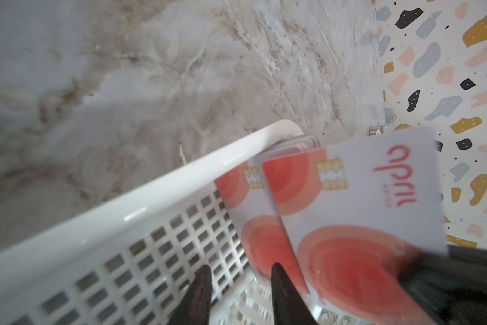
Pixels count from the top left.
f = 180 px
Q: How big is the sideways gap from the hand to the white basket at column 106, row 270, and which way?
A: 5.5 cm to the left
